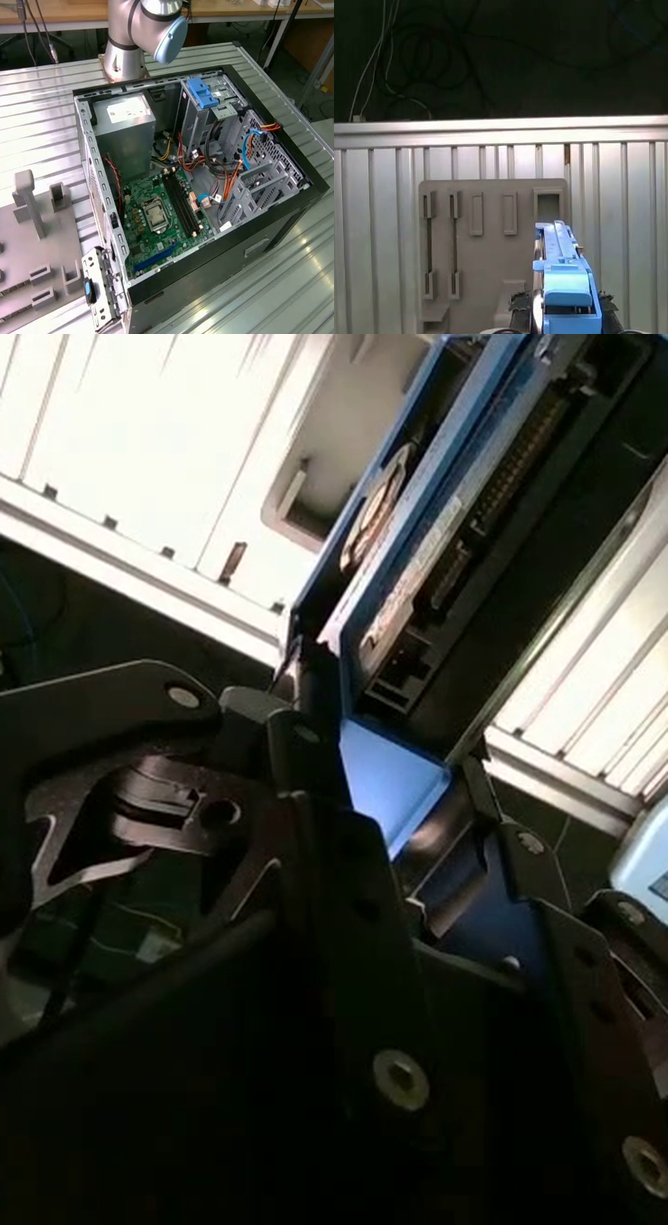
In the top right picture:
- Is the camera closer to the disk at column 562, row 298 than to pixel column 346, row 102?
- Yep.
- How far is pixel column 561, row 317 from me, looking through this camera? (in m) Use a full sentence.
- From the viewpoint of this photo, pixel column 561, row 317 is 0.126 metres away.
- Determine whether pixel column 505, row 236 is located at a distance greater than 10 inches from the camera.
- Yep.
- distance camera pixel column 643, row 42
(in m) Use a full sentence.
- The distance from the camera to pixel column 643, row 42 is 1.278 metres.
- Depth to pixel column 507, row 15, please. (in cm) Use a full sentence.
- The range from the camera to pixel column 507, row 15 is 133.1 centimetres.
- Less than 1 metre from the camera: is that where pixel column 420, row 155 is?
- Yep.
